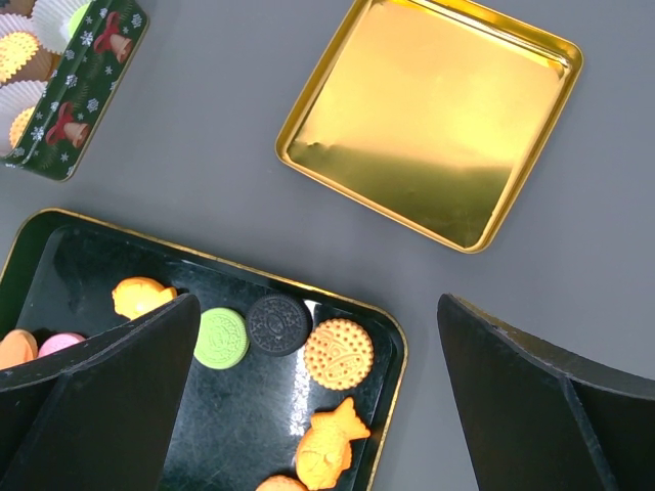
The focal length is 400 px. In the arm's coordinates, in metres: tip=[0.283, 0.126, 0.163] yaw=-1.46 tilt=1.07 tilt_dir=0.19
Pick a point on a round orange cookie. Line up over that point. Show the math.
Round orange cookie: pixel (340, 347)
Spot straight below the gripper: (347, 314)
Gap right in the image ≈ -0.005 m
Gap up in the image ≈ -0.023 m
Image right, in the arm's axes = (cos(yaw), sin(yaw)) = (cos(-1.46), sin(-1.46)) = (0.111, -0.994)
Image up, in the arm's axes = (-sin(yaw), cos(yaw)) = (0.994, 0.111)
Move = gap right · image right + gap up · image up = -0.005 · (0.111, -0.994) + (-0.023) · (0.994, 0.111) = (-0.023, 0.002) m
New position = tip + move = (0.283, 0.126) + (-0.023, 0.002) = (0.260, 0.128) m
Distance to move = √((-0.023)² + 0.002²) = 0.023 m
Lined up to begin with (within 0.02 m)? 0.023 ≥ 0.02, so no
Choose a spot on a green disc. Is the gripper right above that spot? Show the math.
Green disc: pixel (221, 347)
Spot straight below the gripper: (347, 314)
Gap right in the image ≈ -0.091 m
Gap up in the image ≈ -0.023 m
Image right, in the arm's axes = (cos(yaw), sin(yaw)) = (cos(-1.46), sin(-1.46)) = (0.111, -0.994)
Image up, in the arm's axes = (-sin(yaw), cos(yaw)) = (0.994, 0.111)
Move = gap right · image right + gap up · image up = -0.091 · (0.111, -0.994) + (-0.023) · (0.994, 0.111) = (-0.033, 0.088) m
New position = tip + move = (0.283, 0.126) + (-0.033, 0.088) = (0.250, 0.214) m
Distance to move = √((-0.033)² + 0.088²) = 0.094 m
Lined up (within 0.02 m)? 0.094 ≥ 0.02, so no
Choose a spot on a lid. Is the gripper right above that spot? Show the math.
Lid: pixel (424, 115)
Spot straight below the gripper: (347, 314)
Gap right in the image ≈ 0.060 m
Gap up in the image ≈ 0.149 m
Image right, in the arm's axes = (cos(yaw), sin(yaw)) = (cos(-1.46), sin(-1.46)) = (0.111, -0.994)
Image up, in the arm's axes = (-sin(yaw), cos(yaw)) = (0.994, 0.111)
Move = gap right · image right + gap up · image up = 0.060 · (0.111, -0.994) + 0.149 · (0.994, 0.111) = (0.155, -0.043) m
New position = tip + move = (0.283, 0.126) + (0.155, -0.043) = (0.438, 0.083) m
Distance to move = √(0.155² + (-0.043)²) = 0.161 m
Lined up (within 0.02 m)? 0.161 ≥ 0.02, so no
